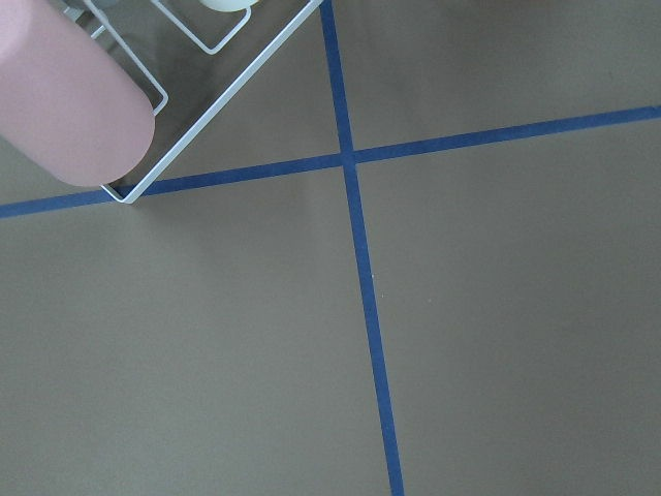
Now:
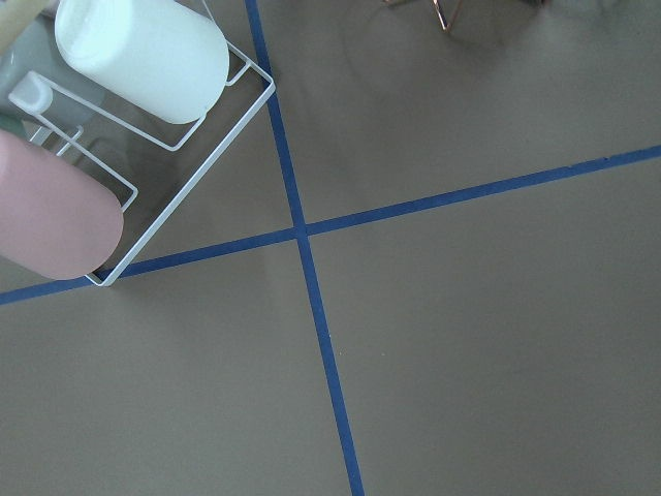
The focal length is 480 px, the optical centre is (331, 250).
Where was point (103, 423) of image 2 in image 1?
[118, 353]
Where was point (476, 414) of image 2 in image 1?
[525, 372]
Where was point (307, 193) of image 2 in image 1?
[358, 116]
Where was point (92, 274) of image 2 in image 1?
[112, 188]
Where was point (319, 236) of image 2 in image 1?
[368, 164]
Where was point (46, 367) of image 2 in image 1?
[57, 288]
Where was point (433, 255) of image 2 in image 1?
[493, 195]
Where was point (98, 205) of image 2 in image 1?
[129, 98]
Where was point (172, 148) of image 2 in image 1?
[211, 50]
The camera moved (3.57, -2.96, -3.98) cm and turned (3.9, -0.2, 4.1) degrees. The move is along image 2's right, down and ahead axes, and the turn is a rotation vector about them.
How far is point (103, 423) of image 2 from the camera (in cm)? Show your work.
In image 1: (118, 353)
Lens distortion: small
With the camera's turn undone = (118, 353) rotated by (-3.9, 0.2, -4.1) degrees = (125, 403)
Parallax in x = 125 - 103 = 22 px
Pixels from centre = 125 - 331 = -206 px
Depth = (focal length × move right - pixels from centre × move ahead) / parallax = (480 × 3.57 - (-206) × (-3.98)) / 22 = (1713.6 - 819.88) / 22 = 893.72 / 22 = 40.6 cm
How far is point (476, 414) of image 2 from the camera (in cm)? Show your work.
In image 1: (525, 372)
Lens distortion: small
With the camera's turn undone = (525, 372) rotated by (-3.9, 0.2, -4.1) degrees = (540, 393)
Parallax in x = 540 - 476 = 64 px
Pixels from centre = 540 - 331 = 209 px
Depth = (focal length × move right - pixels from centre × move ahead) / parallax = (480 × 3.57 - 209 × (-3.98)) / 64 = (1713.6 - (-831.82)) / 64 = 2545.42 / 64 = 39.8 cm
